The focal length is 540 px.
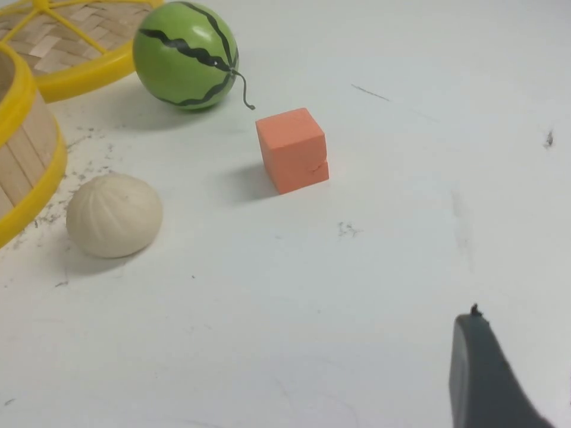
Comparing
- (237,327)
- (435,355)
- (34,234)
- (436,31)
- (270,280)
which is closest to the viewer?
(435,355)

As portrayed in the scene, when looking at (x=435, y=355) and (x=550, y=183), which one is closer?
(x=435, y=355)

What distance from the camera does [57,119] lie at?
17.78 inches

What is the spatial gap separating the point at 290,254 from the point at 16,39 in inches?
14.03

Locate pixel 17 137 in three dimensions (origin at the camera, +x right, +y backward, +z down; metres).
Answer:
(-0.162, -0.341, -0.047)

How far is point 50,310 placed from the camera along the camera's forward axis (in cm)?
29.9

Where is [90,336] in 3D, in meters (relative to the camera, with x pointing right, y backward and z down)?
(-0.099, -0.282, 0.062)

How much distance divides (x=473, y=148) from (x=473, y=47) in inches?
5.87

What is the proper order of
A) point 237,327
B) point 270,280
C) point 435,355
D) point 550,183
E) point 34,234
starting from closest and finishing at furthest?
point 435,355 < point 237,327 < point 270,280 < point 550,183 < point 34,234

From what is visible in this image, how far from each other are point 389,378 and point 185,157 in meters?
0.223

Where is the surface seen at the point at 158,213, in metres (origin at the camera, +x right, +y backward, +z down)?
(-0.074, -0.322, 0.000)

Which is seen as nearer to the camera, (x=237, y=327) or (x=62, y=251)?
(x=237, y=327)

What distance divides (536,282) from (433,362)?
0.073 meters

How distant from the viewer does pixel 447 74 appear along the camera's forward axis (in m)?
0.431

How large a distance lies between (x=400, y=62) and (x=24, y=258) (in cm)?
32.0

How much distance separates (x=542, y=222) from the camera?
0.974 feet

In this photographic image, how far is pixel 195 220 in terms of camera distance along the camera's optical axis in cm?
33.8

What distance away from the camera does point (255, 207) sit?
1.114 feet

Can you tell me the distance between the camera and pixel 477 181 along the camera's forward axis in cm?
33.0

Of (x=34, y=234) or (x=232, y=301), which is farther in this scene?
(x=34, y=234)

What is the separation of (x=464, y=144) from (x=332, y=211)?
0.351ft

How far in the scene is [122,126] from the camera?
1.416 feet

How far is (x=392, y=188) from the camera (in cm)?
33.6
